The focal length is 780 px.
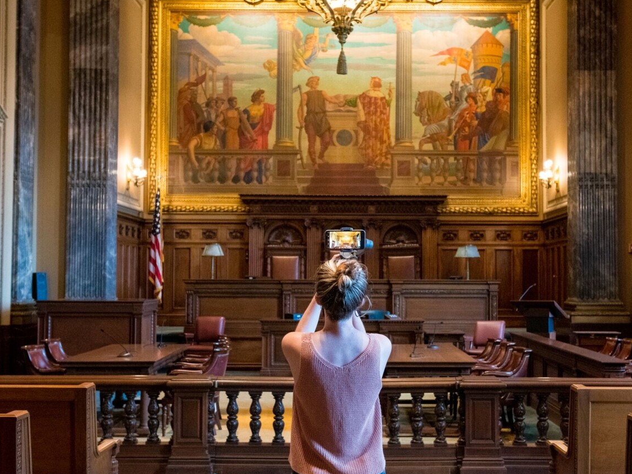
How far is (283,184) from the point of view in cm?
1759

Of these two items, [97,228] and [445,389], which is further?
[97,228]

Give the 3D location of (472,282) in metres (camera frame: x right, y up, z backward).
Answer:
(2.72, -0.79, -13.58)

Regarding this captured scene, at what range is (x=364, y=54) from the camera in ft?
57.9

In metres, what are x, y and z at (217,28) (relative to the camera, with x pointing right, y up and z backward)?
(-2.21, 4.70, -17.77)

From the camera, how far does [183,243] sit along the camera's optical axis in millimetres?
17583

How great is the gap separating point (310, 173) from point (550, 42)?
19.2 feet

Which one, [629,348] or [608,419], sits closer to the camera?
[608,419]

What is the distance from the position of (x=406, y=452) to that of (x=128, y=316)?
20.3ft

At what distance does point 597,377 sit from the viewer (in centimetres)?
760

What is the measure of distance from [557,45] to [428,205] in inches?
166

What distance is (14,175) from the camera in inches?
503

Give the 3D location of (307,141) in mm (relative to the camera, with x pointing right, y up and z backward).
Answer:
(-184, 2134, -17615)

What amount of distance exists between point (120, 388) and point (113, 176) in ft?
28.8

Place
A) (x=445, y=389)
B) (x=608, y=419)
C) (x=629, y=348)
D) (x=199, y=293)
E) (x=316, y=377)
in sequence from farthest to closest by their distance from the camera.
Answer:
(x=199, y=293), (x=629, y=348), (x=445, y=389), (x=608, y=419), (x=316, y=377)

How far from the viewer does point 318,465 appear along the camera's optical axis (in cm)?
256

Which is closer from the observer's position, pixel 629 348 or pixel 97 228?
pixel 629 348

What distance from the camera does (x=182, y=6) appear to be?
58.0 ft

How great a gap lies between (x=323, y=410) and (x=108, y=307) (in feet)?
30.2

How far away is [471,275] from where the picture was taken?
17.2 meters

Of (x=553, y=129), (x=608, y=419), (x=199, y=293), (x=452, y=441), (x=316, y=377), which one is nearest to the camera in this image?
(x=316, y=377)

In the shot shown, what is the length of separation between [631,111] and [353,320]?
40.5 ft

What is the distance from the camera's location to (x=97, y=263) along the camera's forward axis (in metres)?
13.8
